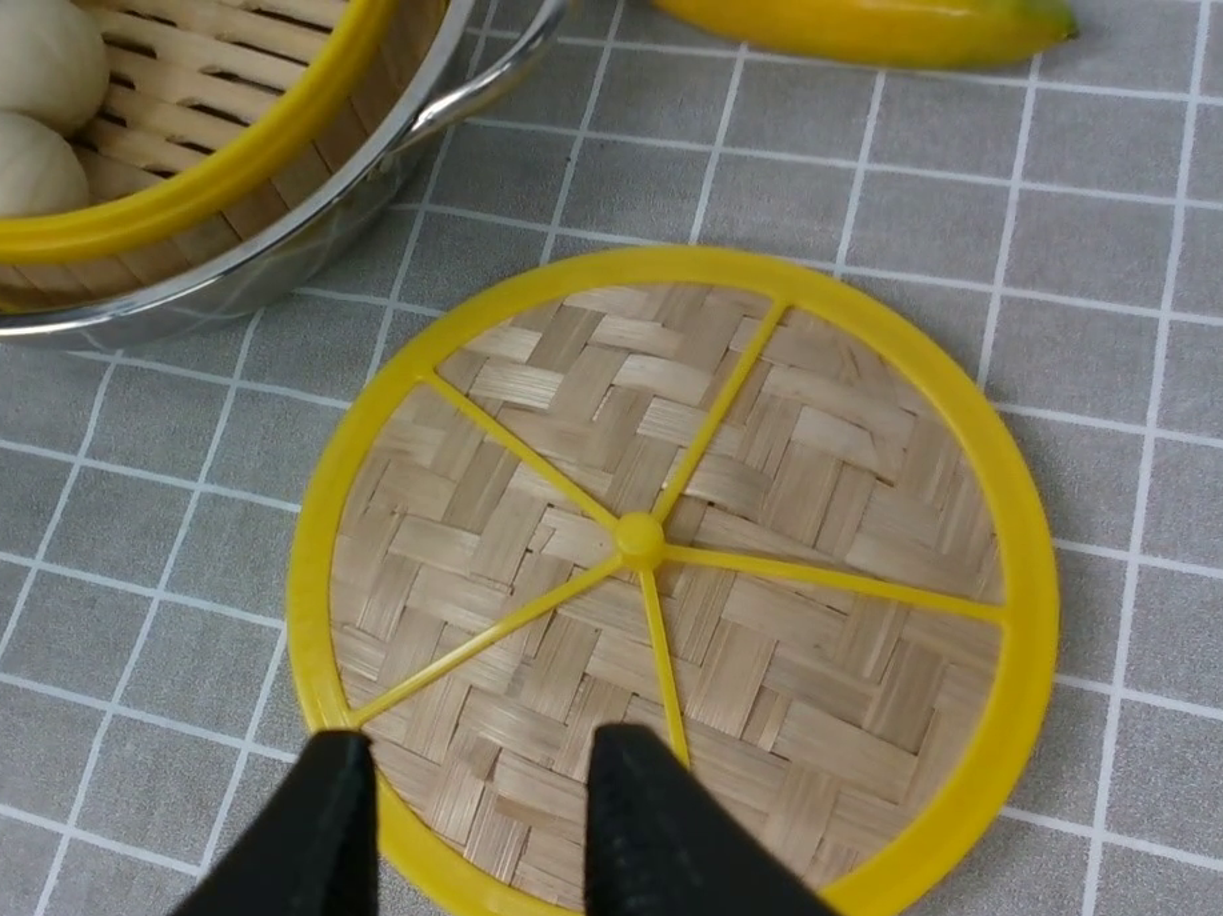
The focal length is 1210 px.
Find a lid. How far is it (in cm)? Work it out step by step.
Position in the image: (667, 475)
Endpoints: (291, 633), (1053, 559)
Size in pixels = √((1053 - 291)² + (633 - 559)²) = 766 px
Real size ≈ 22.4 cm
Distance = focal length × real size / size in pixels = 1210 × 22.4 / 766 = 35.4 cm
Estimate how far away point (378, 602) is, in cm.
37.4
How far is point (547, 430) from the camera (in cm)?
37.8
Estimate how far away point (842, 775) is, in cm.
32.8
